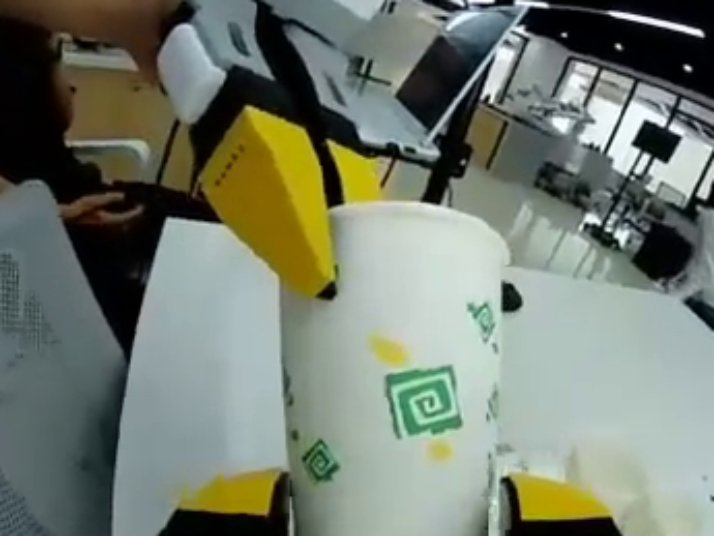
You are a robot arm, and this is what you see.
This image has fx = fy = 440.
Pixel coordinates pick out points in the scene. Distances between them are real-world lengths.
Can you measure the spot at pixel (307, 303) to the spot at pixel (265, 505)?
about 2.0 inches
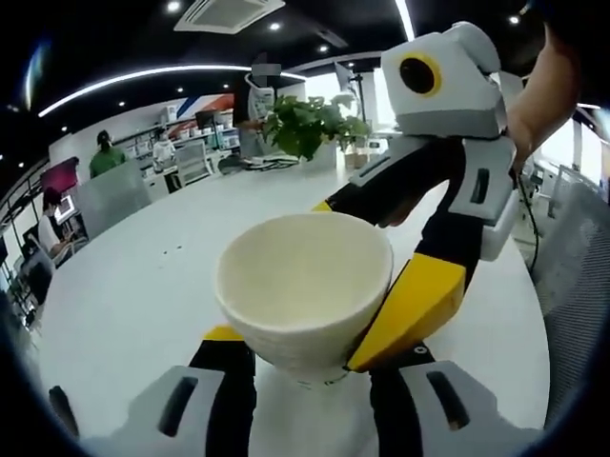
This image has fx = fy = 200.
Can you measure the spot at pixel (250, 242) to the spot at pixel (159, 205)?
about 32.3 inches
